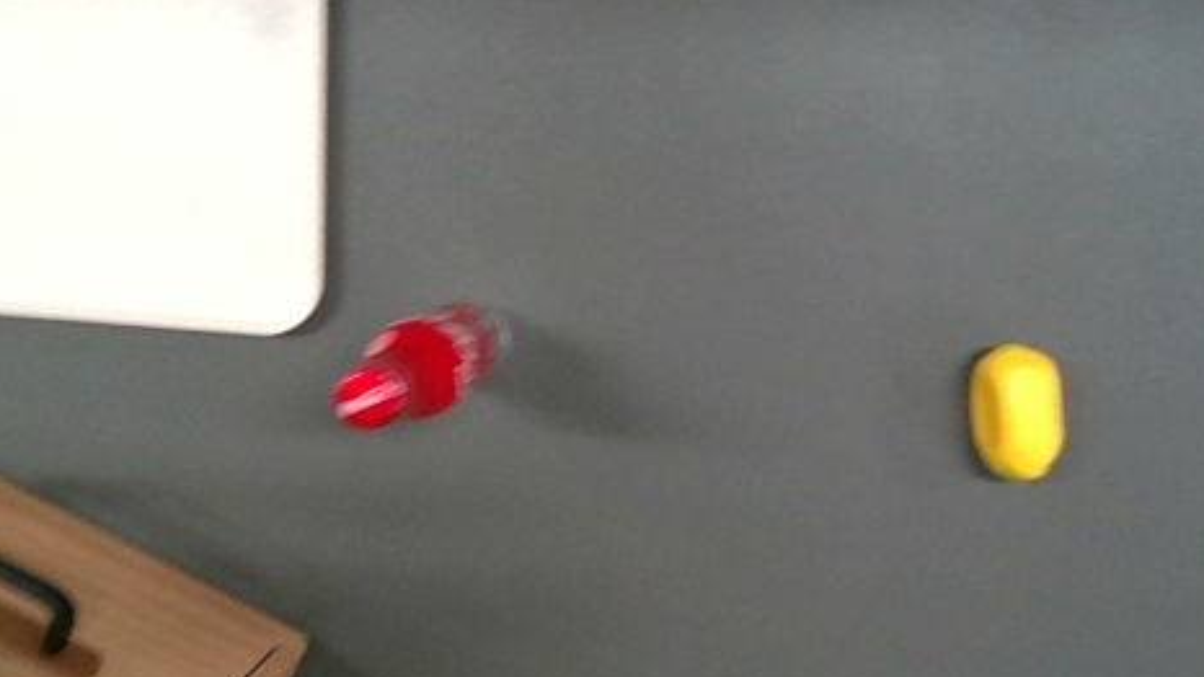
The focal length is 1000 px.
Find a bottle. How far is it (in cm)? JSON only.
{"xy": [419, 365], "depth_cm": 47.2}
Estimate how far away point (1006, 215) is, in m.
0.593
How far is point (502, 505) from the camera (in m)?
0.637
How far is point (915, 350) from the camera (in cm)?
61.1
